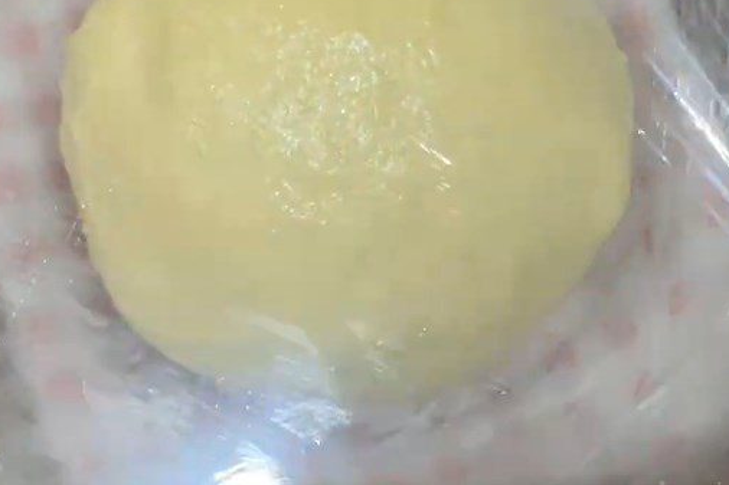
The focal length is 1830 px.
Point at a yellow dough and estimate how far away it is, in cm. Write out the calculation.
Position in the image: (346, 125)
Opposite edges: (91, 242), (597, 9)
Size in the image = sqrt((597 - 91)^2 + (242 - 9)^2) = 557 px
True size: about 10.9 cm
Distance = focal length * true size / size in the image = 1830 * 10.9 / 557 = 35.8 cm
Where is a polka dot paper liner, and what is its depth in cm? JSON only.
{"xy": [421, 456], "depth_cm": 38.0}
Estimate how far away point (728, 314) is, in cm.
38.0
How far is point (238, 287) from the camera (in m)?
0.359
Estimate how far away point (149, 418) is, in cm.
38.1
